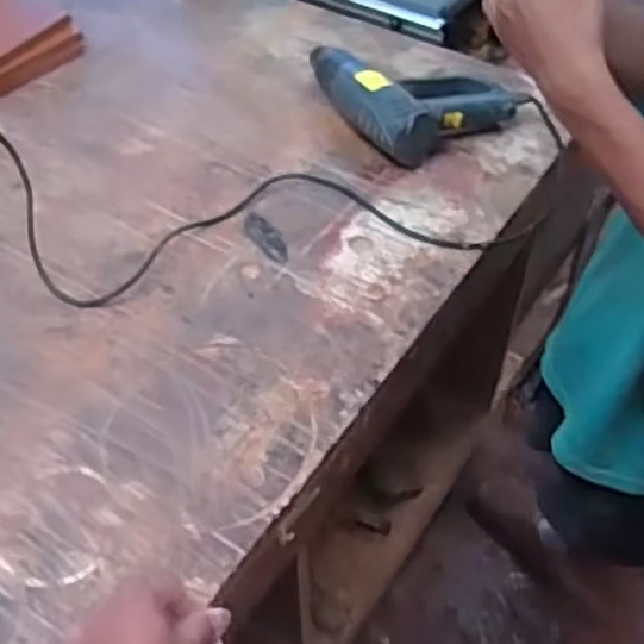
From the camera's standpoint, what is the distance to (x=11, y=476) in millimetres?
744

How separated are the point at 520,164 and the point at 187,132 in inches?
17.72

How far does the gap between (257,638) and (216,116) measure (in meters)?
0.72

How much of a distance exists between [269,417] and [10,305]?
326 mm

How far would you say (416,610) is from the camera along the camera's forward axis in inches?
59.47

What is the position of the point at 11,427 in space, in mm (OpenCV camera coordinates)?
(-302, 102, 775)

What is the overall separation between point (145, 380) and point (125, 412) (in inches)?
1.63

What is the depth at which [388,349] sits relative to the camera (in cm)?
84.6

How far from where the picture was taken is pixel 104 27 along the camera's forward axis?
49.92 inches

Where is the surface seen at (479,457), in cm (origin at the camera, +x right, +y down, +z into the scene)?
(33.1, 28.6, 175.0)

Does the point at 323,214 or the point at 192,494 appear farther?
the point at 323,214

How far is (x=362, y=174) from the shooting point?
3.398 feet

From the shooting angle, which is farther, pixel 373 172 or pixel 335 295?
pixel 373 172

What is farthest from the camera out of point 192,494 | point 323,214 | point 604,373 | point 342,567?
point 342,567

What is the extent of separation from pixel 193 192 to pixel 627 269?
1.706 ft

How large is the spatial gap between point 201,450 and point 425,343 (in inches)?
11.24

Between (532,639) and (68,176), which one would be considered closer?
(68,176)

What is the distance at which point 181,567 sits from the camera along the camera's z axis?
2.264ft

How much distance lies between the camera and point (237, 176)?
3.374 feet

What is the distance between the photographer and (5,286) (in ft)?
2.93

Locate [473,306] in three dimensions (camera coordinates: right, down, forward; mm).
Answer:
(186, -21, 1009)

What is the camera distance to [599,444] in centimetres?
83.9

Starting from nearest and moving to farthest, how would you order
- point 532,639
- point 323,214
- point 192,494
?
point 192,494 → point 323,214 → point 532,639
